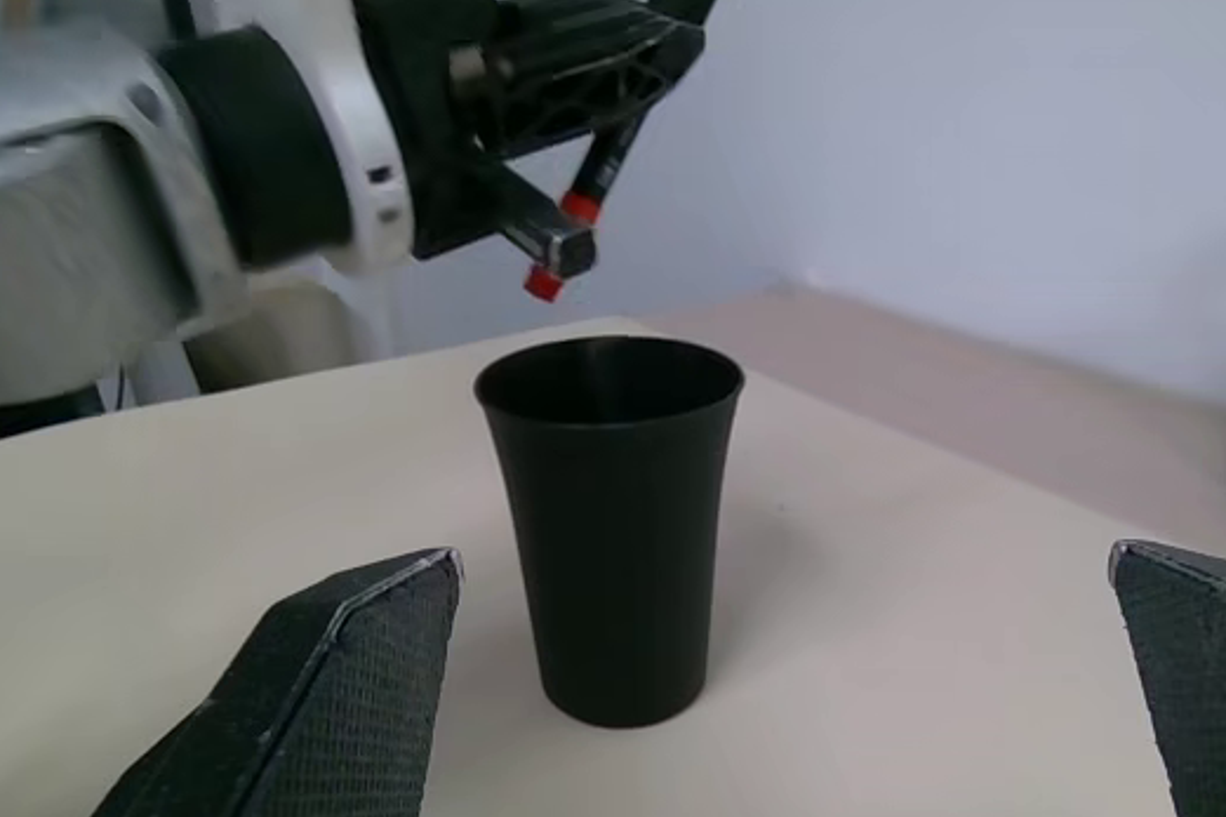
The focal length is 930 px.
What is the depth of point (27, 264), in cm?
16.1
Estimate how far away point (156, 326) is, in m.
0.18
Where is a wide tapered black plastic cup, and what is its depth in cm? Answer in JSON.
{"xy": [627, 559], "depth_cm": 27.5}
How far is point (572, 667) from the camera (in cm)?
29.9
